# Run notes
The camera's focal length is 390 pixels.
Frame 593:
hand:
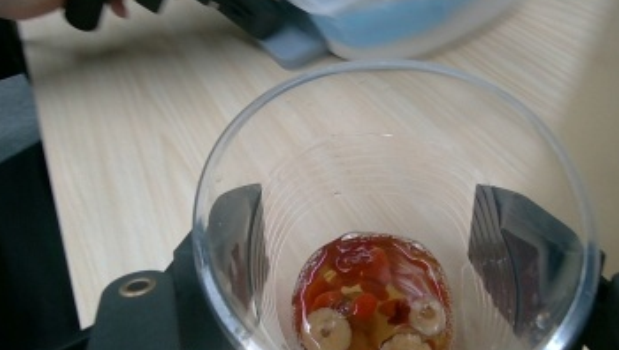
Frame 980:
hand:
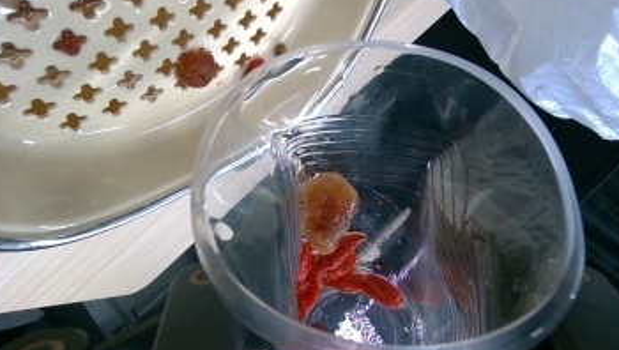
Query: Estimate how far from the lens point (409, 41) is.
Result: about 54.0 centimeters
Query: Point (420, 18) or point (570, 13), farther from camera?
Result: point (420, 18)
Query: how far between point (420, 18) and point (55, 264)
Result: about 49.0 centimeters
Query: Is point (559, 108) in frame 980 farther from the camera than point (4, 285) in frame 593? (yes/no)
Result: no
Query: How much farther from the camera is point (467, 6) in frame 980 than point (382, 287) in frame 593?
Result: 10.3 centimeters
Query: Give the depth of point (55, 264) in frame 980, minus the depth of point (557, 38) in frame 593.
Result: 5.6 centimeters
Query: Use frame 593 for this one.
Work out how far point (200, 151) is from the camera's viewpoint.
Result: about 23.3 centimeters
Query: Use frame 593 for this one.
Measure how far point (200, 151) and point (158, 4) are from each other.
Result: about 9.9 centimeters
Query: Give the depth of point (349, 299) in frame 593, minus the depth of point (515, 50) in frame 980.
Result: -8.9 centimeters
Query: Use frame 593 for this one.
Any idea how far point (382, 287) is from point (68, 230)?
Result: about 18.5 centimeters
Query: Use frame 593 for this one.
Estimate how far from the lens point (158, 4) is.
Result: about 24.9 centimeters
